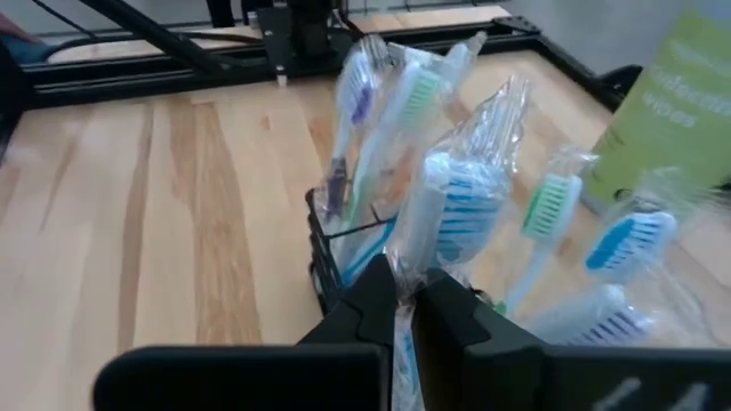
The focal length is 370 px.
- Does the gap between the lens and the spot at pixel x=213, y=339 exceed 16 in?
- Nope.
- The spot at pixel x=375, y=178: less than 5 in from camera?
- Nope.
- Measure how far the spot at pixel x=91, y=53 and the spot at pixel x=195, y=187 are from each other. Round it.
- 13 in.
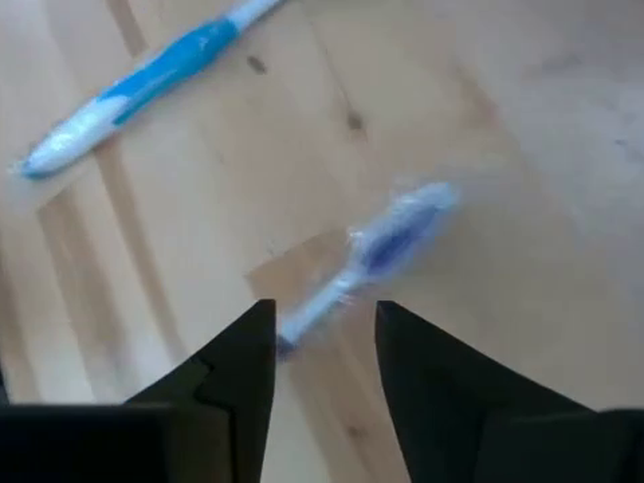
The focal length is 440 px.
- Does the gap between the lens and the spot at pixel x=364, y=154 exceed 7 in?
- Nope.
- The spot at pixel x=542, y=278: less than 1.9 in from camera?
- Nope.
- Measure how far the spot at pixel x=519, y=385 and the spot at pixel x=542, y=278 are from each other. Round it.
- 2 in.
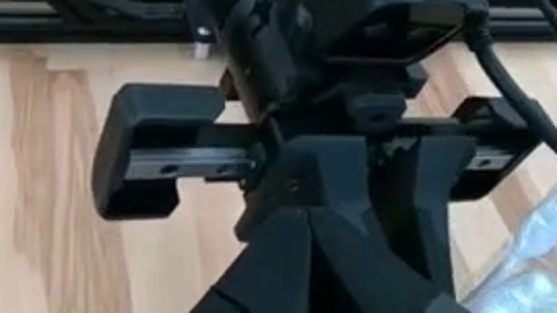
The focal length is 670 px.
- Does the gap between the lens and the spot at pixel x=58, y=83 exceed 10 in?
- Yep.
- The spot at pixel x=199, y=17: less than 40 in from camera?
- Yep.
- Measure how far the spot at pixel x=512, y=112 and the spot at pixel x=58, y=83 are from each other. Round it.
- 13 in.
